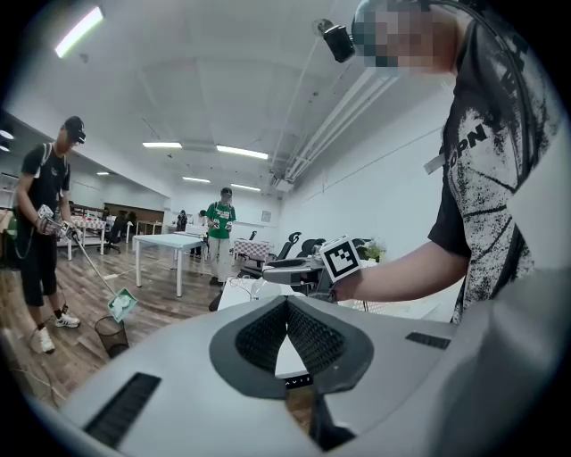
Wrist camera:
Tell me how far into the scene the surface at column 187, row 225 sits, measured from the camera. Use metres. Just the number.
Answer:
3.25
How far off is the surface at column 193, row 280 from whoever took this picture in metres? Just the number.
Answer:
2.20
So how far away from us is the surface at column 329, row 188 in this picture in metres? Just the number.
Answer:
2.61
Can you tell how far the surface at column 227, row 148 is from the camera in metres? Just the number.
Answer:
2.72
